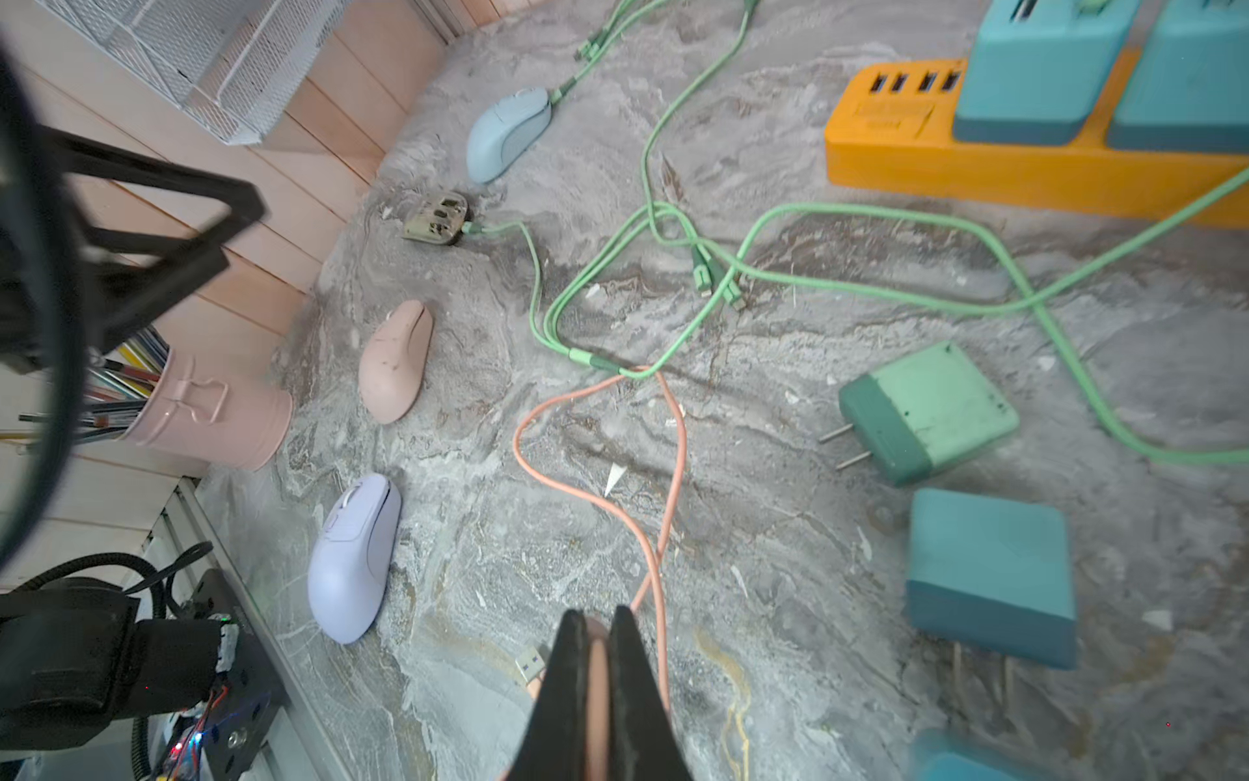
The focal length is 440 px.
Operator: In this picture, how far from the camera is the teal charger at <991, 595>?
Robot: I'd estimate 14.3 centimetres.
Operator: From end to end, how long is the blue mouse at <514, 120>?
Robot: My estimate is 10.4 centimetres.
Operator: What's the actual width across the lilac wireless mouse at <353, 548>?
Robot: roughly 5.2 centimetres
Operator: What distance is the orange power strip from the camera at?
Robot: Its depth is about 21.5 centimetres.
